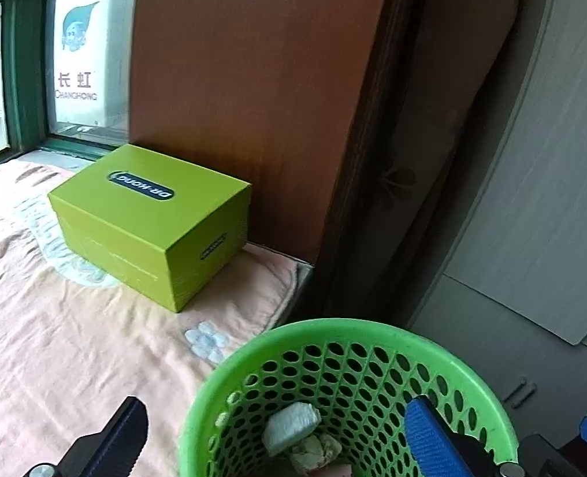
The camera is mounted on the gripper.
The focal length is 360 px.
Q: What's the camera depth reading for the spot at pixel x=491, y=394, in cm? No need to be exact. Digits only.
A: 26
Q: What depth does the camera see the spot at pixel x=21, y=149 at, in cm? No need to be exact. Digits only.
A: 65
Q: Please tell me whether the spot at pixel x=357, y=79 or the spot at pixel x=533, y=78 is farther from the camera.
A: spot at pixel x=533, y=78
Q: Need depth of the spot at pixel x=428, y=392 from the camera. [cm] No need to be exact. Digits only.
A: 31
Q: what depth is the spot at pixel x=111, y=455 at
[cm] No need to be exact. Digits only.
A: 7
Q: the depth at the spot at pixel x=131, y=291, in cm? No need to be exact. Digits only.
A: 36
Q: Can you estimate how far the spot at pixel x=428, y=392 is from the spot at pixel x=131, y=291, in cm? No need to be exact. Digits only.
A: 33
